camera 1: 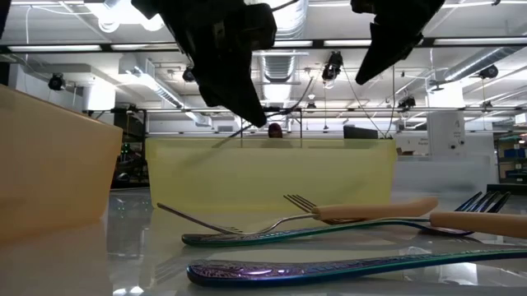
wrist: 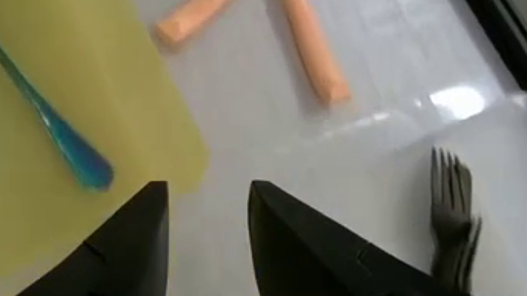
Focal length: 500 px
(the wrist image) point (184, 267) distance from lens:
27.1 centimeters.
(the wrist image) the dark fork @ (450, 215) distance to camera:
34.4 centimeters.
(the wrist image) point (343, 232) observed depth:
8.7 centimeters.
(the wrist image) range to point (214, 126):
30.4 centimeters.
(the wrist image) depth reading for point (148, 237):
7.7 centimeters.
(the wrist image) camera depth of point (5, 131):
25.2 centimeters.
